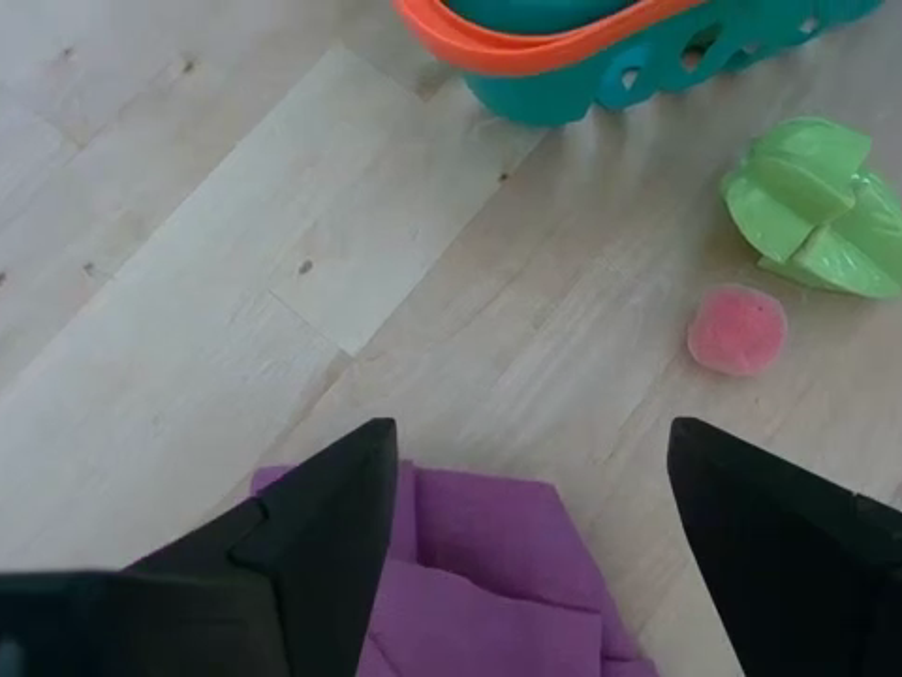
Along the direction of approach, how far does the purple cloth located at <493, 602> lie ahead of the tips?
0.051 m.
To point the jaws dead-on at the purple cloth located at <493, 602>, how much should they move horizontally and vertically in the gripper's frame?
Left 0.007 m; down 0.082 m.
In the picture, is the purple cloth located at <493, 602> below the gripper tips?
Yes.
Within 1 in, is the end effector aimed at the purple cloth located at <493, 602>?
No.
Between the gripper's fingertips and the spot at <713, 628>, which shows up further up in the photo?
The gripper's fingertips.
